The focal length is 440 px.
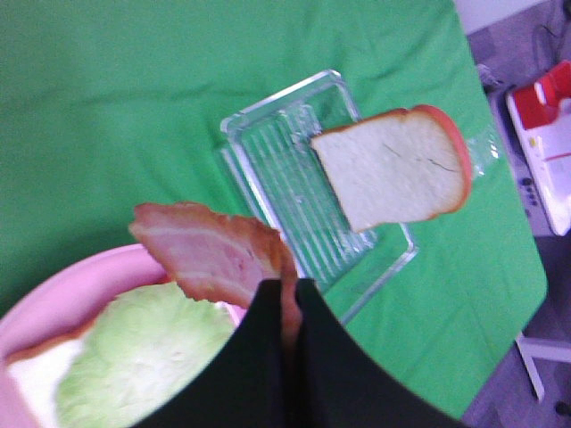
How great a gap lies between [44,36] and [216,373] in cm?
31.2

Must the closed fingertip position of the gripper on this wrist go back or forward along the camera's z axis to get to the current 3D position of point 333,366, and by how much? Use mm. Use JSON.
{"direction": "back", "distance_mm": 45}

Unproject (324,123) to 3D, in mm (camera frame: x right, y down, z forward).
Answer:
(41, -72, 445)

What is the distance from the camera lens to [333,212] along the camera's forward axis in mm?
438

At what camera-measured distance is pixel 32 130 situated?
0.969ft

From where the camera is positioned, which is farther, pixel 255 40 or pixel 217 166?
pixel 255 40

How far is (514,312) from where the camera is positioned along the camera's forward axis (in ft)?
1.990

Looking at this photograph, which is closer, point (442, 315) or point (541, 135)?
point (442, 315)

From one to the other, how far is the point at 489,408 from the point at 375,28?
160.5 centimetres

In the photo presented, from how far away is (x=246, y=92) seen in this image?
1.305 feet

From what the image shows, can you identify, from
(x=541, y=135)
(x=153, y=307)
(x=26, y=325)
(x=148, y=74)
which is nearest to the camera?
(x=26, y=325)

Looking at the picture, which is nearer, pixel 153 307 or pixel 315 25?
pixel 153 307

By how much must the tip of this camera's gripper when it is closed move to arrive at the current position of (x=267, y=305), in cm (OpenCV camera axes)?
(-0.4, -0.7, -2.1)

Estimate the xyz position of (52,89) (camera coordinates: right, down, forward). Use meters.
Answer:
(-0.159, -0.072, 0.306)

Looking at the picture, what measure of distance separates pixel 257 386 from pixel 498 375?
1.908 m

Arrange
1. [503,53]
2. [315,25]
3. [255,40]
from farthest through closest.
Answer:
[503,53] > [315,25] > [255,40]

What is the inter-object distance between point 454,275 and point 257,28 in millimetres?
366

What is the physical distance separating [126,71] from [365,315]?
1.033 ft

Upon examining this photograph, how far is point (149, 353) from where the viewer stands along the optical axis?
29.0cm

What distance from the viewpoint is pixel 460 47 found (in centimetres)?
60.9

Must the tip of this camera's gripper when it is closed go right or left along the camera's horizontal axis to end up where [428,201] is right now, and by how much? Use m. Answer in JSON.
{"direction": "right", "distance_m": 0.123}

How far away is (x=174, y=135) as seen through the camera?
0.352 metres

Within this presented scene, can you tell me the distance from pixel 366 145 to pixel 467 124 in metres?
0.274

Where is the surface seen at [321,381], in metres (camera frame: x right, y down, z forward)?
(0.006, 0.030, 0.071)

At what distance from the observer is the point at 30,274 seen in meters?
0.283

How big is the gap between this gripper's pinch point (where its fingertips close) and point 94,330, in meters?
0.200

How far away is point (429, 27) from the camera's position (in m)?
0.572
